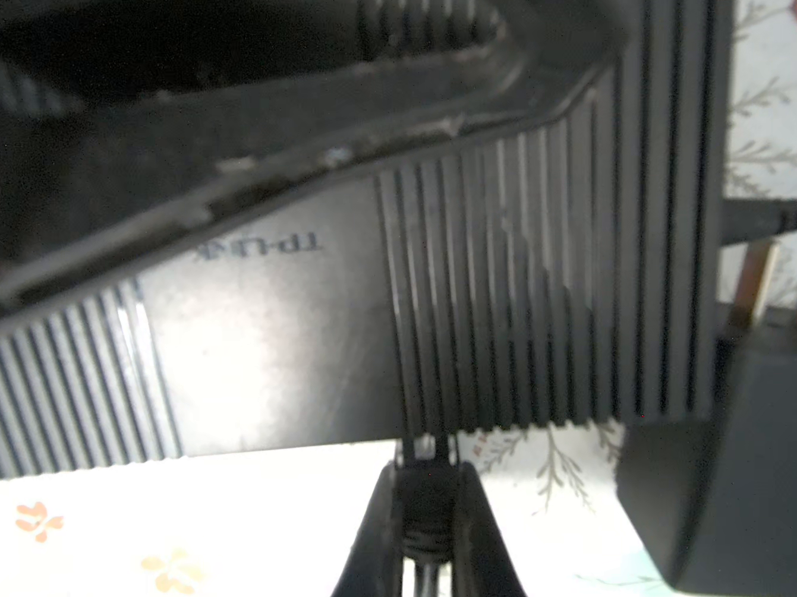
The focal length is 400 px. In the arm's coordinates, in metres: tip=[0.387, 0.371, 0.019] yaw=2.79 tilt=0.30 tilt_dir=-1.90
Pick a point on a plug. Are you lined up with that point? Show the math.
Plug: at (425, 454)
Going straight down, the gripper lands at: (425, 484)
Gap right in the image: about 0.000 m
Gap up in the image: about 0.012 m
Image right, in the arm's axes = (cos(yaw), sin(yaw)) = (cos(2.79), sin(2.79)) = (-0.939, 0.344)
Image up, in the arm's axes = (-sin(yaw), cos(yaw)) = (-0.344, -0.939)
Move = gap right * image right + gap up * image up = 0.000 * (-0.939, 0.344) + 0.012 * (-0.344, -0.939) = (-0.004, -0.011) m
New position = tip + move = (0.387, 0.371) + (-0.004, -0.011) = (0.383, 0.360) m
Distance to move = sqrt((-0.004)^2 + (-0.011)^2) = 0.012 m
Lined up (within 0.02 m)? 0.012 < 0.02, so yes
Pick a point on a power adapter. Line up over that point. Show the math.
Power adapter: at (775, 452)
Going straight down, the gripper lands at: (425, 484)
Gap right in the image: about 0.060 m
Gap up in the image: about 0.023 m
Image right, in the arm's axes = (cos(yaw), sin(yaw)) = (cos(2.79), sin(2.79)) = (-0.939, 0.344)
Image up, in the arm's axes = (-sin(yaw), cos(yaw)) = (-0.344, -0.939)
Move = gap right * image right + gap up * image up = 0.060 * (-0.939, 0.344) + 0.023 * (-0.344, -0.939) = (-0.064, -0.001) m
New position = tip + move = (0.387, 0.371) + (-0.064, -0.001) = (0.323, 0.370) m
Distance to move = sqrt((-0.064)^2 + (-0.001)^2) = 0.064 m
Lined up before moving (within 0.02 m)? 0.064 >= 0.02, so no
